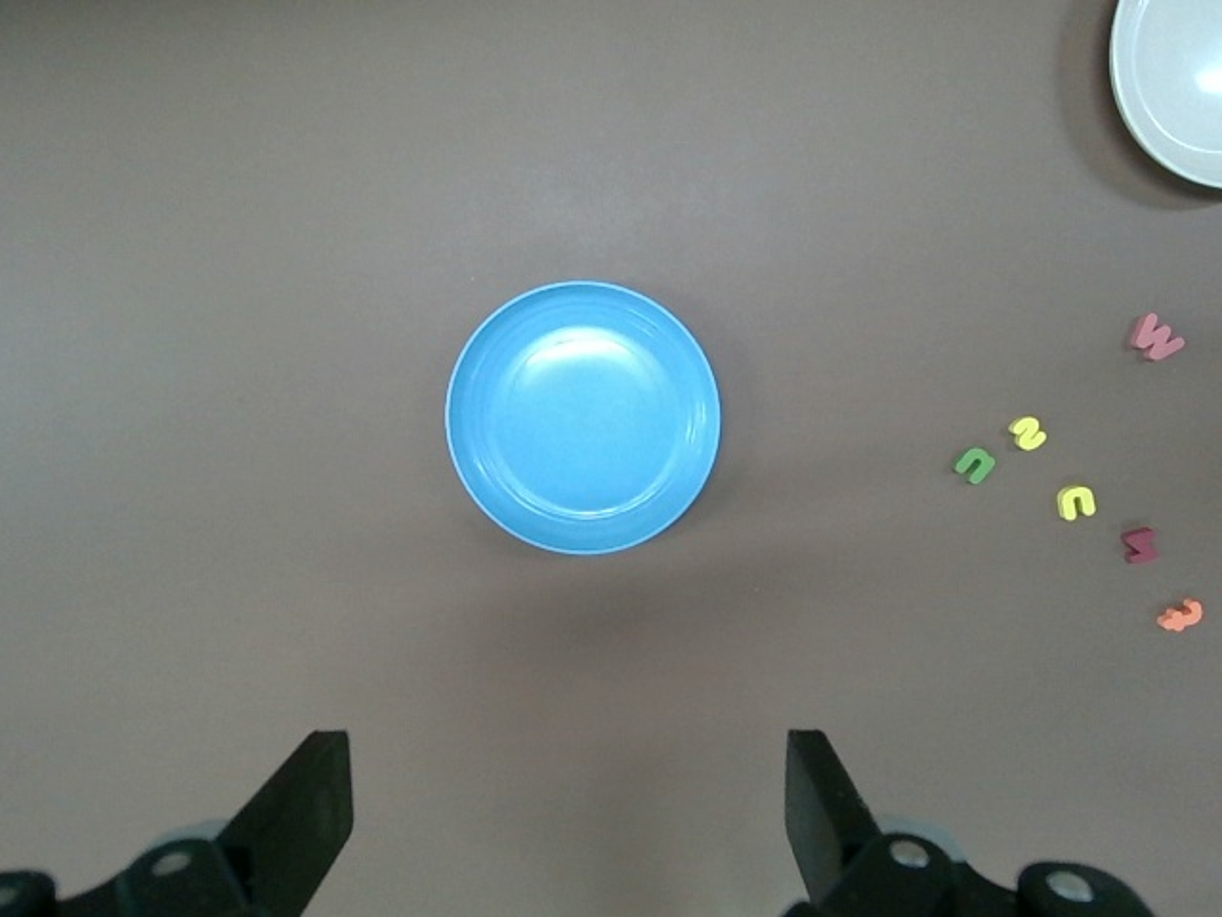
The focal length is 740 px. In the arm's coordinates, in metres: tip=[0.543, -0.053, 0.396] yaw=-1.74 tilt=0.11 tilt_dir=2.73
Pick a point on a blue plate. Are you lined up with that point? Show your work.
Blue plate: pixel (583, 411)
Going straight down, the gripper lands at: (617, 445)
Error right in the image ≈ -0.026 m
Error up in the image ≈ 0.025 m
Image right, in the arm's axes = (cos(yaw), sin(yaw)) = (cos(-1.74), sin(-1.74)) = (-0.168, -0.986)
Image up, in the arm's axes = (-sin(yaw), cos(yaw)) = (0.986, -0.168)
Move = error right × image right + error up × image up = -0.026 × (-0.168, -0.986) + 0.025 × (0.986, -0.168) = (0.029, 0.021) m
Goal = tip + move = (0.543, -0.053) + (0.029, 0.021) = (0.572, -0.032) m
Distance to move = √(0.029² + 0.021²) = 0.036 m
Lined up (within 0.02 m)? 0.036 ≥ 0.02, so no
